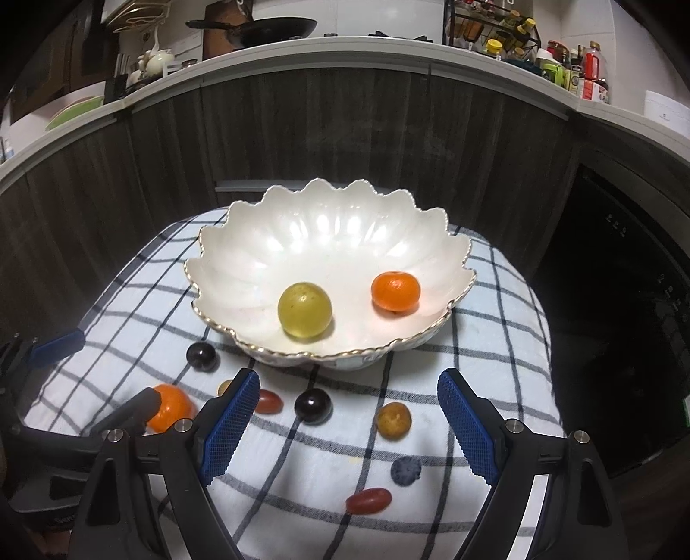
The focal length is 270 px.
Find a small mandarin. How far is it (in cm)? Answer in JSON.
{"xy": [395, 290], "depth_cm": 23.7}
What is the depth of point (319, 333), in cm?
22.6
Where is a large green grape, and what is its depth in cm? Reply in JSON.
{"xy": [305, 318], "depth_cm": 21.3}
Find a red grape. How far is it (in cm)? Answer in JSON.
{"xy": [369, 501], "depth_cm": 13.1}
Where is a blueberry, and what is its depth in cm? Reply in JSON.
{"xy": [405, 470], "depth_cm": 14.7}
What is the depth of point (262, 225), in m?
0.323
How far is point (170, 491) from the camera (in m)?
0.043
